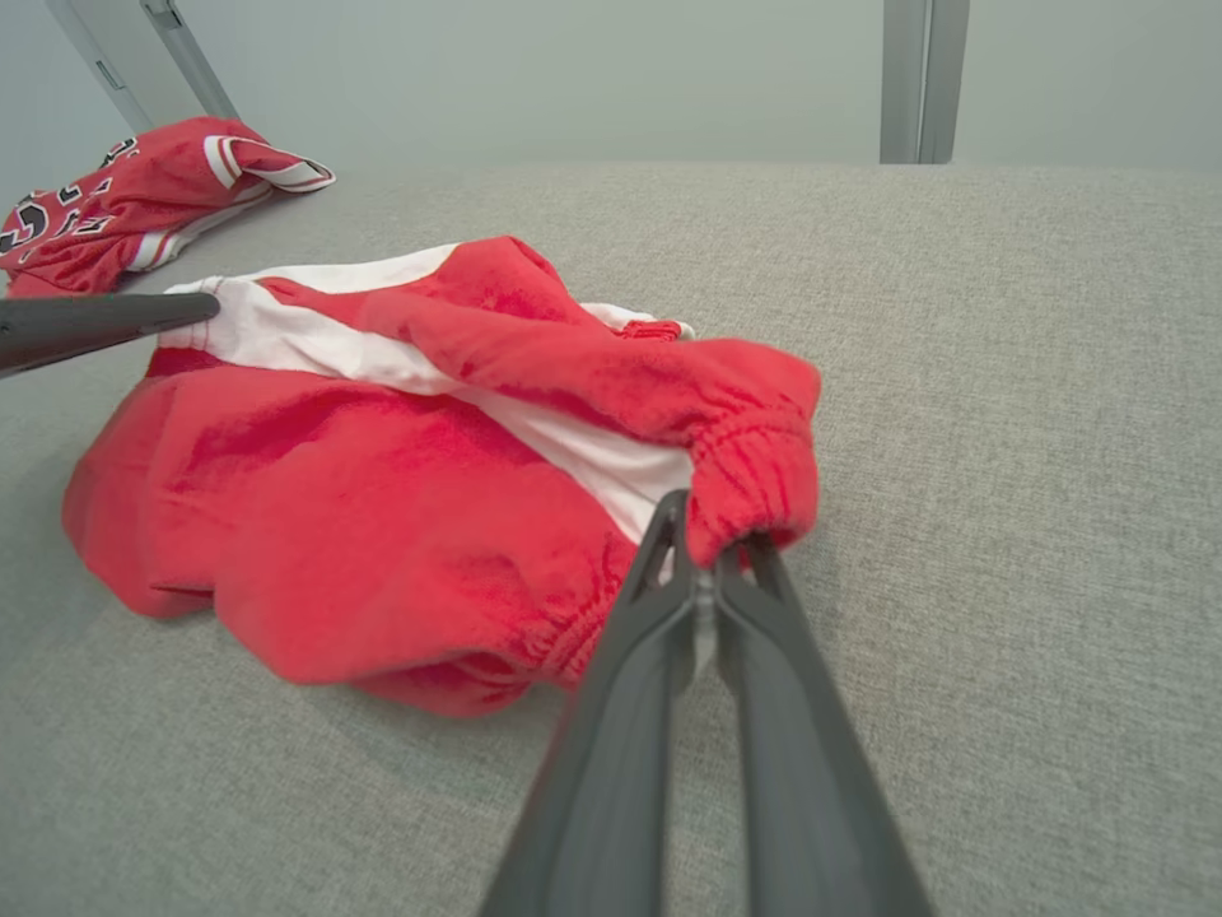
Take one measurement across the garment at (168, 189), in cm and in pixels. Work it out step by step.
Real size ≈ 18.2 cm
Edge pixels: (4, 269), (264, 144)
Size in the image = √((264 − 4)² + (269 − 144)²) = 288 px
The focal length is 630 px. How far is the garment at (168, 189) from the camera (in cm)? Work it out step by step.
Distance from the camera = focal length × real size / size in the image = 630 × 18.2 / 288 = 39.8 cm
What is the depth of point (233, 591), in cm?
15.7
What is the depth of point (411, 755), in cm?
15.5
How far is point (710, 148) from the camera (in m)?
0.646
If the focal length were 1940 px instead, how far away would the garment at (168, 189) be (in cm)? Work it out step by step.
Distance from the camera = focal length × real size / size in the image = 1940 × 18.2 / 288 = 122.6 cm
